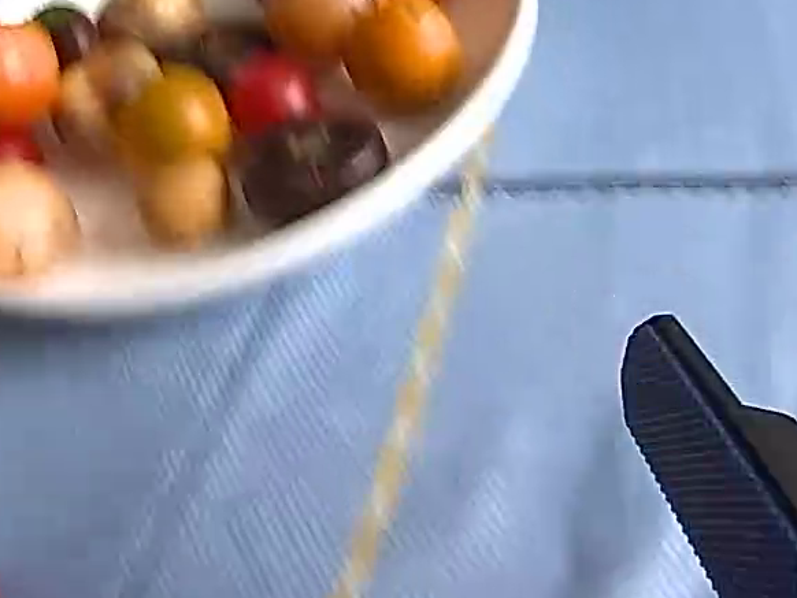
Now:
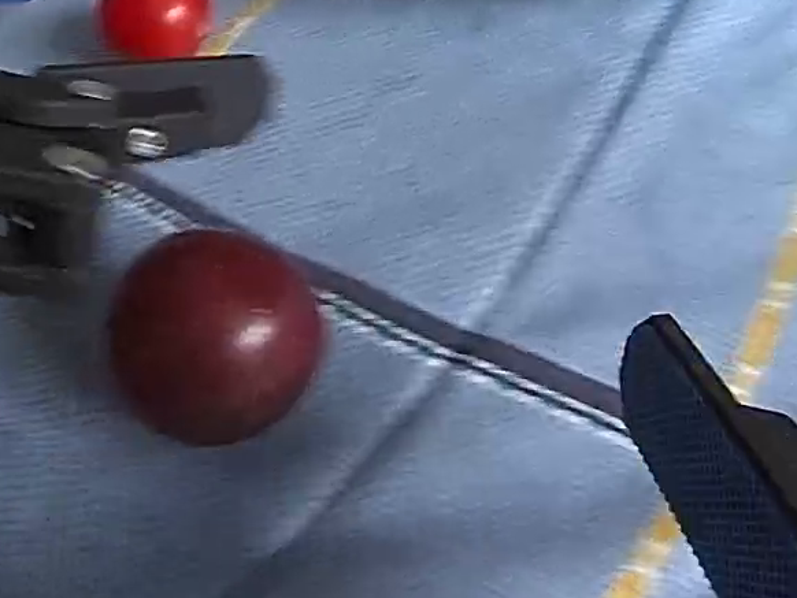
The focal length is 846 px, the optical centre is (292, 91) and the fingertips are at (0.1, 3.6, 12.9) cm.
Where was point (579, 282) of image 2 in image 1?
[180, 596]
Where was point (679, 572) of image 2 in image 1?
out of view
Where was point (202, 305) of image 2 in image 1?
out of view
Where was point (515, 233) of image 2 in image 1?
[129, 560]
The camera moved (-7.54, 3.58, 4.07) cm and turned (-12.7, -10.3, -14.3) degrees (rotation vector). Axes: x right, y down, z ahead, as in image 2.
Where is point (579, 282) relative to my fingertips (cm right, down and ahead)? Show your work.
Same point in image 1: (180, 596)
Lens distortion: too large to triangulate
Estimated depth ≈ 16.1 cm
Right of the camera ≈ 5.8 cm
Down from the camera ≈ 3.9 cm
Offset = (right, down, depth) - fingertips = (5.8, 3.9, 16.1) - (0.1, 3.6, 12.9) = (5.7, 0.3, 3.2) cm
Would the fingertips close on that exact spot? no
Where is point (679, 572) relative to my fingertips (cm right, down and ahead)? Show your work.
Same point in image 1: out of view, so can't triangulate
Estimated depth ≈ 11.4 cm
Right of the camera ≈ 6.5 cm
Down from the camera ≈ 8.1 cm
Offset = (right, down, depth) - fingertips = (6.5, 8.1, 11.4) - (0.1, 3.6, 12.9) = (6.4, 4.5, -1.5) cm
Would the fingertips close on that exact spot? no
